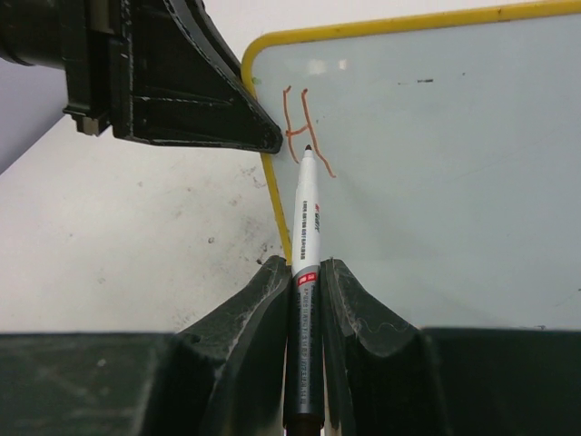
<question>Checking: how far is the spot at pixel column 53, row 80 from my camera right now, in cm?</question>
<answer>58.5cm</answer>
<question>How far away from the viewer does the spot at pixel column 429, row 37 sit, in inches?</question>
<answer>7.0in</answer>
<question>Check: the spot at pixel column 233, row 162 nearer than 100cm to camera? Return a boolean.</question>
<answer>true</answer>
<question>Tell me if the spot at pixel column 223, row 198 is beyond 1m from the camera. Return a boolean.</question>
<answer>false</answer>
